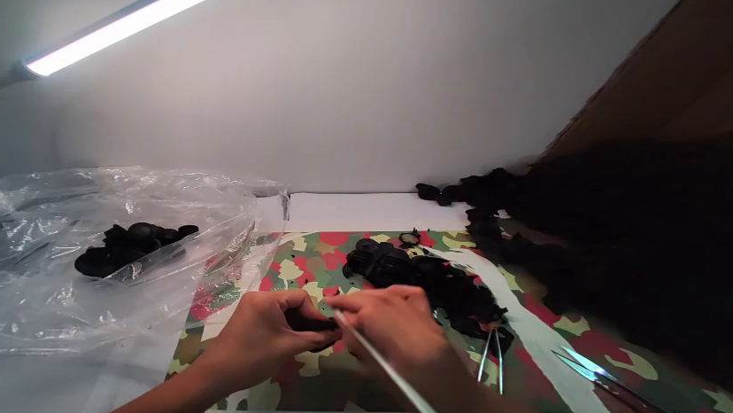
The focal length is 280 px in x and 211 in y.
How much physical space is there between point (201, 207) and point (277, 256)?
15.2 cm

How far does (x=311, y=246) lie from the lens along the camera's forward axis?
44.3cm

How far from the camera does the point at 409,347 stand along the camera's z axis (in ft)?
0.691

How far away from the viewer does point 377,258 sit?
0.407 metres

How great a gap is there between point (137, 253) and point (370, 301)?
1.119 feet

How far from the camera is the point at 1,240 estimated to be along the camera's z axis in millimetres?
258

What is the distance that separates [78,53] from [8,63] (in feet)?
0.248

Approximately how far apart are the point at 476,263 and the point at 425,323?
0.255 metres

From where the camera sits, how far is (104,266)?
12.01 inches

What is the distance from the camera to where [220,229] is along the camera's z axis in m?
0.373

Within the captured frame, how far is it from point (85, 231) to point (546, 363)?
625 mm

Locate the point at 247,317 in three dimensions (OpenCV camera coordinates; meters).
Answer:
(-0.100, 0.126, 0.223)

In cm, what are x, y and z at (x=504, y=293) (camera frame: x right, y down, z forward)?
(16.7, 14.7, 43.3)

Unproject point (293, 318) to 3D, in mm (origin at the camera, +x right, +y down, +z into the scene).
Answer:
(-68, 138, 255)

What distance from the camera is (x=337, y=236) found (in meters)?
0.471

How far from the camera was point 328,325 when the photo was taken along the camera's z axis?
26.5 cm

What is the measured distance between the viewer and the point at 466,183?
0.611 meters

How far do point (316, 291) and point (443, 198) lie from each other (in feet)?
1.160
